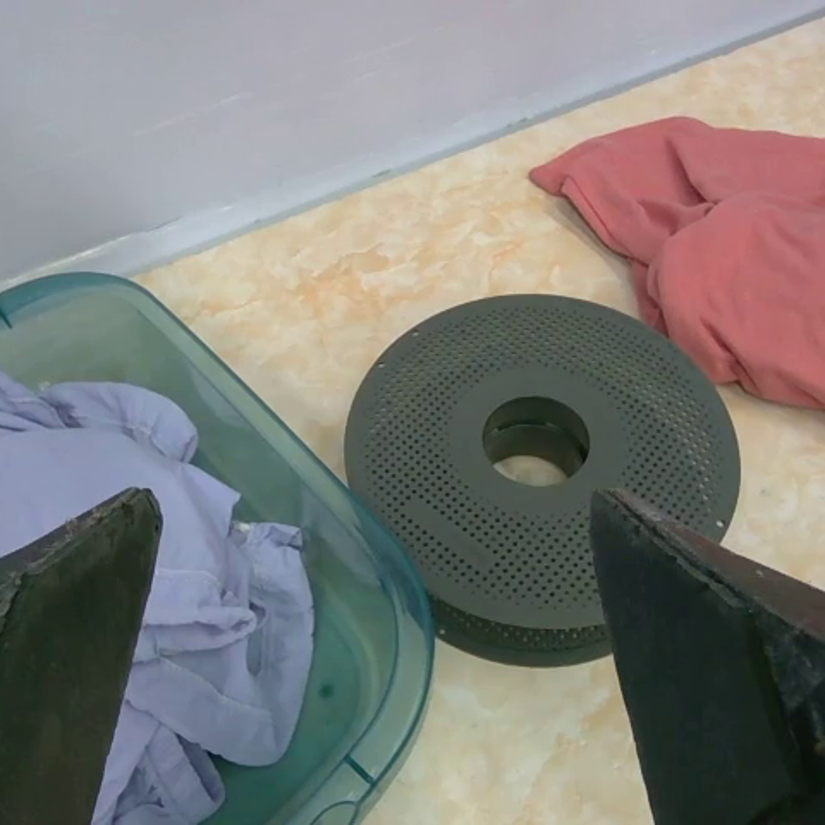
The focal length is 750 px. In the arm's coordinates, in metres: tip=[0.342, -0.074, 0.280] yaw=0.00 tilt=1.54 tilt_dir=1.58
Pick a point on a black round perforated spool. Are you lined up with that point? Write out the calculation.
Black round perforated spool: pixel (528, 373)
Where the gripper would land if it went straight down: (441, 791)
Gap right in the picture ≈ 0.063 m
Gap up in the picture ≈ 0.192 m
Picture right, in the arm's axes = (cos(yaw), sin(yaw)) = (cos(0.00), sin(0.00)) = (1.000, 0.000)
Picture up, in the arm's axes = (-sin(yaw), cos(yaw)) = (0.000, 1.000)
Move = gap right × picture right + gap up × picture up = 0.063 × (1.000, 0.000) + 0.192 × (0.000, 1.000) = (0.063, 0.192) m
New position = tip + move = (0.342, -0.074) + (0.063, 0.192) = (0.405, 0.118) m
Distance to move = √(0.063² + 0.192²) = 0.202 m
Lined up (within 0.02 m)? 0.202 ≥ 0.02, so no
